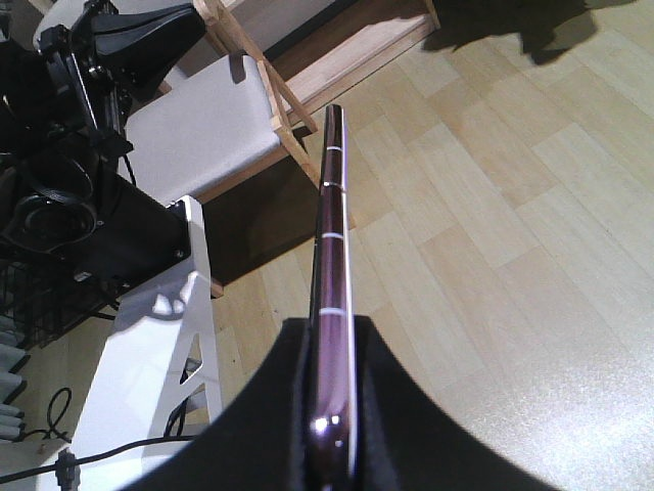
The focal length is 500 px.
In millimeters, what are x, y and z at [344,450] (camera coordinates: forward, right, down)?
(81, 3, 35)

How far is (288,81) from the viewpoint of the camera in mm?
1849

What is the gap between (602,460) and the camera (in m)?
0.938

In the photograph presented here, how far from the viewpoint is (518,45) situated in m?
1.543

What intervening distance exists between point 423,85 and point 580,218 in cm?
68.3

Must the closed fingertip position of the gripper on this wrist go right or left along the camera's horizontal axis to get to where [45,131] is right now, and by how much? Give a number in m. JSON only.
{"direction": "left", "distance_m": 0.218}

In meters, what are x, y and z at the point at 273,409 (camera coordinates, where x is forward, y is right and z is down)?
(0.078, -0.008, 0.028)

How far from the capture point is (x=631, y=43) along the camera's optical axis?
1.372m

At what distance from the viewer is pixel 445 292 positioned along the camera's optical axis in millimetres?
1243

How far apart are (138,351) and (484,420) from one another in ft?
2.585

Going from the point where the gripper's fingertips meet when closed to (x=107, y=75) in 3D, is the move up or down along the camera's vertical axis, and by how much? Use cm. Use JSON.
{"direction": "up", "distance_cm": 13.7}

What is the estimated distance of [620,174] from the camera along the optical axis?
1205 millimetres

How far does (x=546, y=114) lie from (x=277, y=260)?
2.839ft

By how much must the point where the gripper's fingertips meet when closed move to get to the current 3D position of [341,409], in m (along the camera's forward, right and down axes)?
(-0.037, 0.002, 0.000)

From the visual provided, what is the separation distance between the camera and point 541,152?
132.5 centimetres

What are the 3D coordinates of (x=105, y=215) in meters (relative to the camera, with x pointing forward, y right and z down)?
(0.489, -0.214, -0.013)

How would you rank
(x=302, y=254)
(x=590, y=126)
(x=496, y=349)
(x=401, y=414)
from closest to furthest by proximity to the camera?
1. (x=401, y=414)
2. (x=496, y=349)
3. (x=590, y=126)
4. (x=302, y=254)

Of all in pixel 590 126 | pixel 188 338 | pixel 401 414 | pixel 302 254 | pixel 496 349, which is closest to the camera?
pixel 401 414

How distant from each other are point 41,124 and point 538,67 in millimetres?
1412

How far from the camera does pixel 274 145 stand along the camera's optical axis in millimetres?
1149

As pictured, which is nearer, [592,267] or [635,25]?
[592,267]

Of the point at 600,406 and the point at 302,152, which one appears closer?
the point at 600,406

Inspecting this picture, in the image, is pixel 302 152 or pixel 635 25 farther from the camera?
pixel 635 25

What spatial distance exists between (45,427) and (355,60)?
1590 mm

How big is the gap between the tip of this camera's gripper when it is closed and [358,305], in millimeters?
1233

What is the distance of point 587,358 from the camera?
3.400 ft

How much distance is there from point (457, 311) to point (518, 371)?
19.0cm
